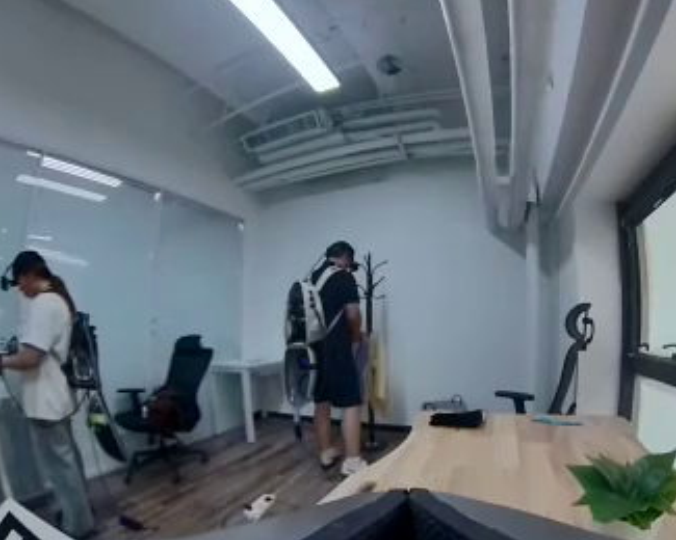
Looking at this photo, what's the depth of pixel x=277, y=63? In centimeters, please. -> I'd estimate 270.7 cm.
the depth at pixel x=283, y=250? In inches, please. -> Maybe 150.9 in.
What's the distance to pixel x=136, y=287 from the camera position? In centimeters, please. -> Depth: 275.4 cm.
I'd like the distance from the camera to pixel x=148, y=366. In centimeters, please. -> About 271.2 cm from the camera.
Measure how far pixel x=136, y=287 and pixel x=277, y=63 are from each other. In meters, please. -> Approximately 2.304 m.
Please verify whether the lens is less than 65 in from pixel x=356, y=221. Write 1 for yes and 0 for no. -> 0
